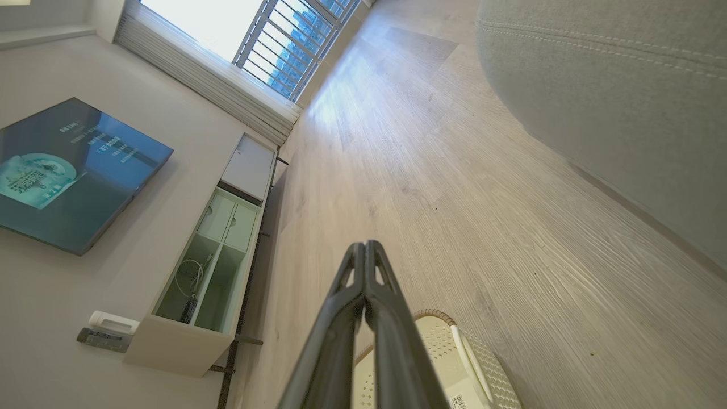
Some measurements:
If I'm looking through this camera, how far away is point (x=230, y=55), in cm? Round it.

Around 346 centimetres.

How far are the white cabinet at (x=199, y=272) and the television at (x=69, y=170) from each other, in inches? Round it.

Around 39 inches.

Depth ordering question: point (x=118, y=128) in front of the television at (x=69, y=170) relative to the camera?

No.

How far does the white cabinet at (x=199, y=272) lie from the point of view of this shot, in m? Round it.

Around 1.54 metres.

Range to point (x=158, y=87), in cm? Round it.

Around 302 centimetres.

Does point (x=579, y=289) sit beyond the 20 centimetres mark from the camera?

Yes.

